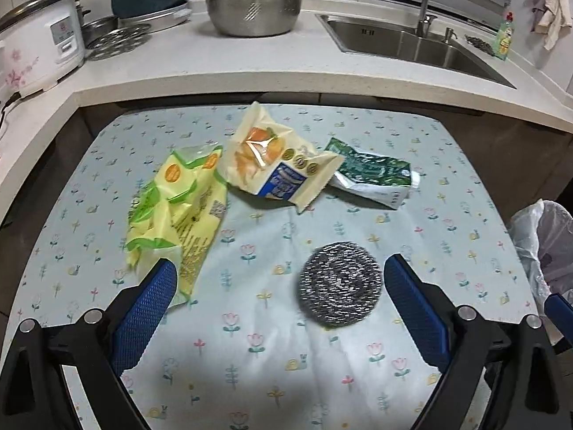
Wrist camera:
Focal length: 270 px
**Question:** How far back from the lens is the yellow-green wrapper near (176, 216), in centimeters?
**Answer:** 22.3 centimeters from the camera.

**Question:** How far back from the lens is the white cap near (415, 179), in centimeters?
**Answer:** 31.0 centimeters from the camera.

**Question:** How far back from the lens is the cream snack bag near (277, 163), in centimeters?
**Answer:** 29.8 centimeters from the camera.

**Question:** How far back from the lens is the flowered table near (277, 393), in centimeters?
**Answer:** 17.9 centimeters from the camera.

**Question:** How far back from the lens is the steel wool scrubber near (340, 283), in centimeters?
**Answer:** 21.8 centimeters from the camera.

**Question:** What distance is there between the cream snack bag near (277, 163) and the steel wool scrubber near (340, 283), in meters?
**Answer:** Around 0.144 meters.

